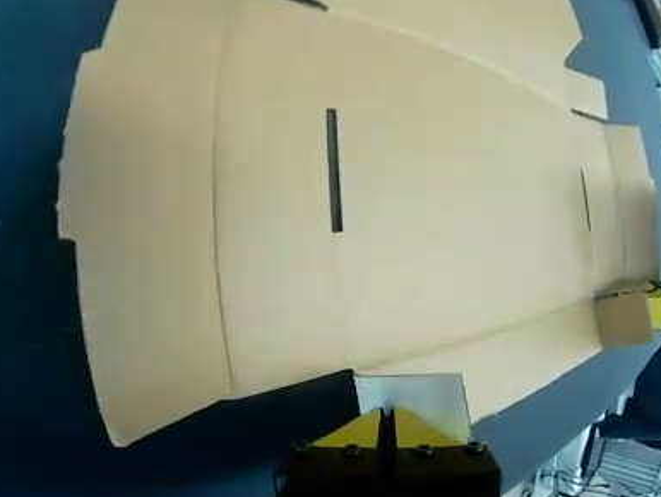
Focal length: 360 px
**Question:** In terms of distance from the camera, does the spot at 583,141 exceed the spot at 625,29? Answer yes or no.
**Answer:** No.

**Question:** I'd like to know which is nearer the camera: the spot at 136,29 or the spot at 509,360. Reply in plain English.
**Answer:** The spot at 136,29.

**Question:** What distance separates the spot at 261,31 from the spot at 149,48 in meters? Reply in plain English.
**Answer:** Looks like 0.040 m.

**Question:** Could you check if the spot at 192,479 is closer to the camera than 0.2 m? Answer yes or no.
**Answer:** Yes.

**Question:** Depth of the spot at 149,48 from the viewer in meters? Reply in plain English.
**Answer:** Maybe 0.094 m.

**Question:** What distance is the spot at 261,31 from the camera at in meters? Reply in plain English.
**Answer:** Its depth is about 0.111 m.

